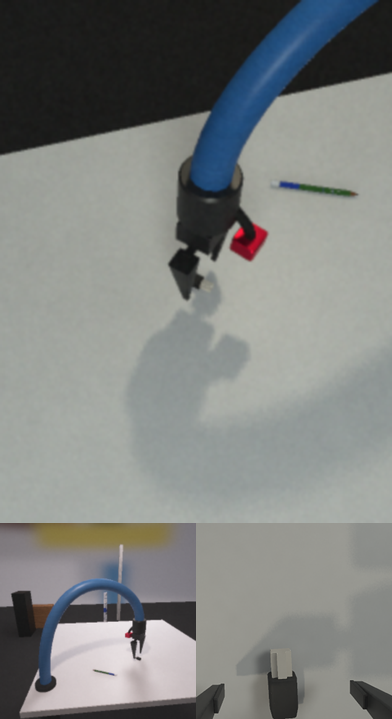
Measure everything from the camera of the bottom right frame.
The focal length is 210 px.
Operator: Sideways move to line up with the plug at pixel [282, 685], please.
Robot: 0.2 cm left
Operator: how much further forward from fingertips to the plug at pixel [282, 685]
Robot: roughly 0.6 cm
